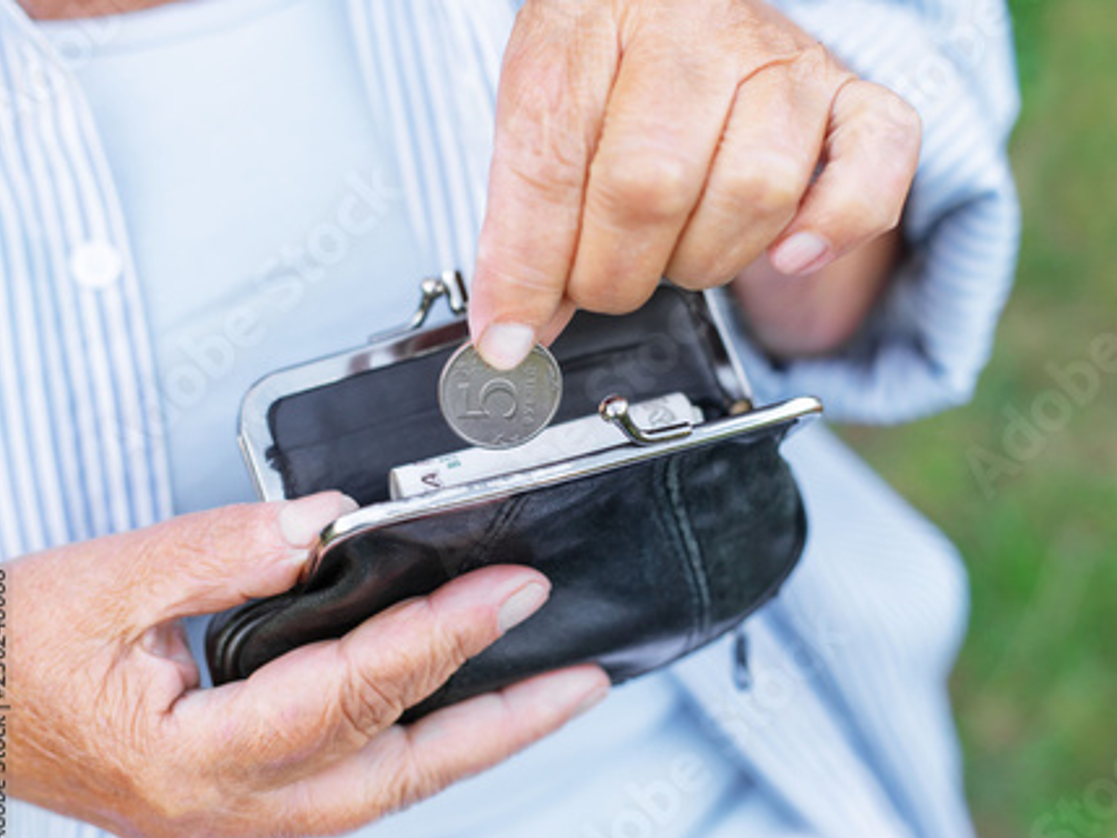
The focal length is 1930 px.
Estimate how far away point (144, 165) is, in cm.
45.4
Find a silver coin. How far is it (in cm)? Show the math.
Position in the image: (498, 396)
Edge pixels: (441, 402), (561, 394)
Apparent size = √((561 - 441)² + (402 - 394)²) = 120 px
Actual size ≈ 2.4 cm
Distance = focal length · actual size / apparent size = 1930 · 2.4 / 120 = 38.6 cm
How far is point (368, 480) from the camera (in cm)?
41.5
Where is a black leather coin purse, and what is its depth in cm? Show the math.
Position in the image: (535, 508)
Edge pixels: (264, 498), (790, 477)
Apparent size = √((790 - 264)² + (498 - 477)²) = 526 px
Actual size ≈ 11.4 cm
Distance = focal length · actual size / apparent size = 1930 · 11.4 / 526 = 41.8 cm
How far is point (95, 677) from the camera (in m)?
0.409
